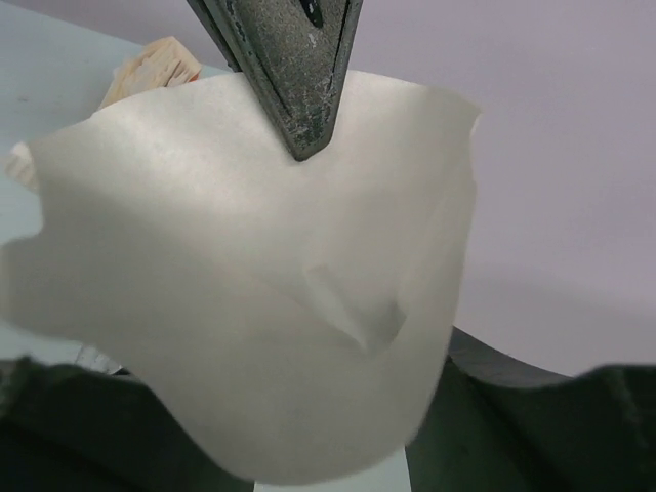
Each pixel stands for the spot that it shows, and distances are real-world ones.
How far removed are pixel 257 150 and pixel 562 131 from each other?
535 millimetres

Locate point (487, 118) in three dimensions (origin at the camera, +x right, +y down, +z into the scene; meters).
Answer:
(0.226, -0.190, 0.583)

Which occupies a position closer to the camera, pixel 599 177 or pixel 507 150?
pixel 599 177

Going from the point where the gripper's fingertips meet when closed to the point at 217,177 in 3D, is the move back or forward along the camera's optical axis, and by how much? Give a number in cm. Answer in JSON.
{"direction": "back", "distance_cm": 3.6}

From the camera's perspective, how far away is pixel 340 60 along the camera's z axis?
0.363 feet

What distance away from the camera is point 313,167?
4.71 inches

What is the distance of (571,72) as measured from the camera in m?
0.51

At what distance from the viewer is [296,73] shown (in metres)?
0.11

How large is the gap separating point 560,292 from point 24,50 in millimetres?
782

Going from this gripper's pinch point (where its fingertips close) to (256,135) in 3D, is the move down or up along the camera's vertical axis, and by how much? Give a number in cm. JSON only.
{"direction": "up", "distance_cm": 4.9}

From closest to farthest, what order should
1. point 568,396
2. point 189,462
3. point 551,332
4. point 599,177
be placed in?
1. point 568,396
2. point 189,462
3. point 599,177
4. point 551,332

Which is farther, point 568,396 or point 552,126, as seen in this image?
point 552,126

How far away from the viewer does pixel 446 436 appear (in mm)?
69

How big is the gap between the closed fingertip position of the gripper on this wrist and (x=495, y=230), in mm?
496

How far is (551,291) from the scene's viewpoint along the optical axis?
0.54 metres

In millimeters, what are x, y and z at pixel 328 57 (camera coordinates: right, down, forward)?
(-1, -52, 109)

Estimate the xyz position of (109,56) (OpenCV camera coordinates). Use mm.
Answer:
(-348, -299, 618)

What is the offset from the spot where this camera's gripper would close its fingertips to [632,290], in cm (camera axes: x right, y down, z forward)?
(36.6, 3.4, 33.2)

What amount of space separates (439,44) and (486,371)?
667 mm

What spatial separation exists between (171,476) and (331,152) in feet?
0.29

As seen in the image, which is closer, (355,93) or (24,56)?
(355,93)

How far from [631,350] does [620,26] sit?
0.39 m

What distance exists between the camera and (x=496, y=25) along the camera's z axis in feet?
1.87

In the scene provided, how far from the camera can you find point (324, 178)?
0.12 metres

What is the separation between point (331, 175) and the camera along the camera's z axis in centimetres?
12.0

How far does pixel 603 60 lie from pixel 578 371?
1.297 feet

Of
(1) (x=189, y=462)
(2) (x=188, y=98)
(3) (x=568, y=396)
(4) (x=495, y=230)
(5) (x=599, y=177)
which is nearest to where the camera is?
(3) (x=568, y=396)
